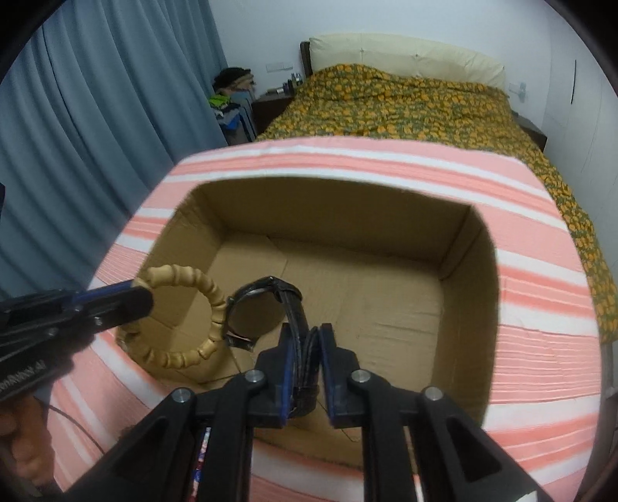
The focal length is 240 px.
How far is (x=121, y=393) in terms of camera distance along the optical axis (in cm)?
20.4

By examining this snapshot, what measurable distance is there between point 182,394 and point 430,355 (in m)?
0.198

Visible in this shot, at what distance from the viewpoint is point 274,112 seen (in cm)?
177.7

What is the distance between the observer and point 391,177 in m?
0.330

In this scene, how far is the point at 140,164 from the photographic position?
43.78 inches

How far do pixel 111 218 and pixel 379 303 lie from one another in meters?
1.431

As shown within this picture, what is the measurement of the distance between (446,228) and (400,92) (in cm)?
167.9

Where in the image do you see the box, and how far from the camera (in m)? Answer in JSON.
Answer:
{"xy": [348, 209], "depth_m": 0.213}

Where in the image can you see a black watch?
[253,313]

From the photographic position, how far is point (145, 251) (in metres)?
0.339

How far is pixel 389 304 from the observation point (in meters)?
0.217

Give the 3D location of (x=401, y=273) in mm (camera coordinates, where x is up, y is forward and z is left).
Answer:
(-6, 232, -102)

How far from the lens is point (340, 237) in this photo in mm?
249

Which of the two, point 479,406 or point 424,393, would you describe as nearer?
point 424,393

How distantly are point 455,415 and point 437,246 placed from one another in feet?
0.623

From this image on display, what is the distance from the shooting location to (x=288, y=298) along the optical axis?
4.57 inches

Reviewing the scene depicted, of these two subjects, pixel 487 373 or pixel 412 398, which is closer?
pixel 412 398

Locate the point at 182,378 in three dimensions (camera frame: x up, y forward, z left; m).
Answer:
(-0.113, 0.198, 0.124)

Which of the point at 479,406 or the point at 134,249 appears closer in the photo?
the point at 479,406
